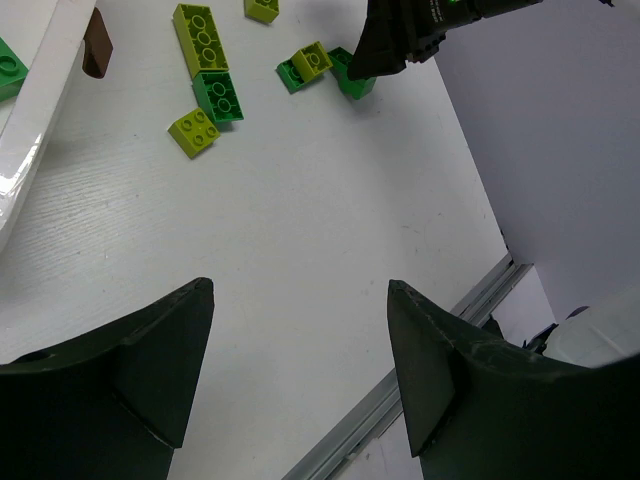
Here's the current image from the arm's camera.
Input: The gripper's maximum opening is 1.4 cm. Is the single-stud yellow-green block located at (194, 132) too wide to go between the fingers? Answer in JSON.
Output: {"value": true}
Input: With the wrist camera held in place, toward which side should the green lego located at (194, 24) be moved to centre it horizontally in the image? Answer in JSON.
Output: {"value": "right"}
